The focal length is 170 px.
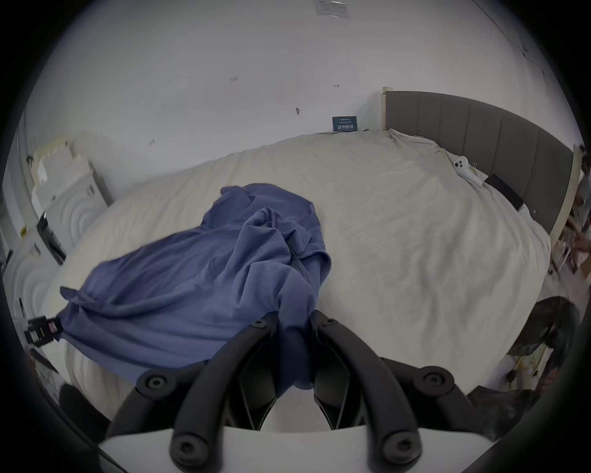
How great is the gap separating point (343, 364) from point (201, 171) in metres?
0.879

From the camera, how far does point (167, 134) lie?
2.631 ft

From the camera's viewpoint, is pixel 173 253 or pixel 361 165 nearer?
pixel 173 253

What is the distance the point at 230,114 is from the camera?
2.763 feet

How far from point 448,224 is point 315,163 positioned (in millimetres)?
417

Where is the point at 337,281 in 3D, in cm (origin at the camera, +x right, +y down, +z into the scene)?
(5.3, 5.8, 21.6)

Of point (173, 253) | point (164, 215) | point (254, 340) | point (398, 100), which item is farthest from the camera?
point (398, 100)

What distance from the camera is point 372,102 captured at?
90.2cm

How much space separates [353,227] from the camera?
286mm

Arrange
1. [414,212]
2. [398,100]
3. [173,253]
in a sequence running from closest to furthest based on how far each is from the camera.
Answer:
[173,253], [414,212], [398,100]

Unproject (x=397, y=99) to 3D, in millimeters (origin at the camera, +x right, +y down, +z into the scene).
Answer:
(603, -812, 704)

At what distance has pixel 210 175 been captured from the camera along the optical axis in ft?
2.049

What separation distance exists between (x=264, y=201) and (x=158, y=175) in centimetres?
116.6

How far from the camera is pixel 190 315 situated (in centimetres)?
18.3

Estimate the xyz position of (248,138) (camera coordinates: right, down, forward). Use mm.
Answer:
(-297, -616, 962)

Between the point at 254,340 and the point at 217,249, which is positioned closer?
the point at 254,340

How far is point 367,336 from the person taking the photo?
0.518ft

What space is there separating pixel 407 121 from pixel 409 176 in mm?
651

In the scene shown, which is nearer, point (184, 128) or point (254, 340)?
point (254, 340)

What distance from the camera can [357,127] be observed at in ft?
3.330

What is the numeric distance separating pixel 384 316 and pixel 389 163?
1.603 feet

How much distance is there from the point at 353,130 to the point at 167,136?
125.2cm

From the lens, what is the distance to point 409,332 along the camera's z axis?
0.486ft
